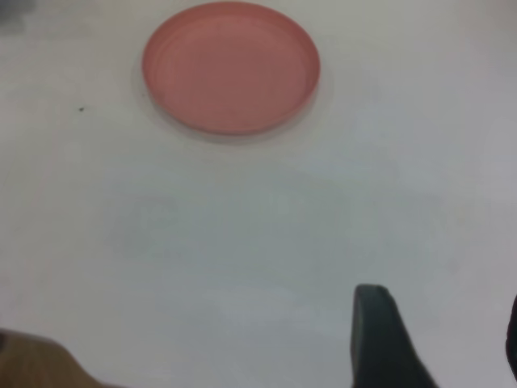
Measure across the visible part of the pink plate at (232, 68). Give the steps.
Actual size ≈ 20.1 cm
Opposite edges: (142, 64), (319, 72)
Size in the image = √((319 - 142)² + (72 - 64)²) = 177 px
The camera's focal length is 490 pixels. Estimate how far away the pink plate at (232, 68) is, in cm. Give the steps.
Depth = focal length · actual size / size in the image = 490 · 20.1 / 177 = 55.6 cm
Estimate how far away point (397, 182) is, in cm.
50.9
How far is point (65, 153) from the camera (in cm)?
51.4
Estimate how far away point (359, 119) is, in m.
0.550
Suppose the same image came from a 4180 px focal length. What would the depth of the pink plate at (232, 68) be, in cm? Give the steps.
Depth = focal length · actual size / size in the image = 4180 · 20.1 / 177 = 474.7 cm
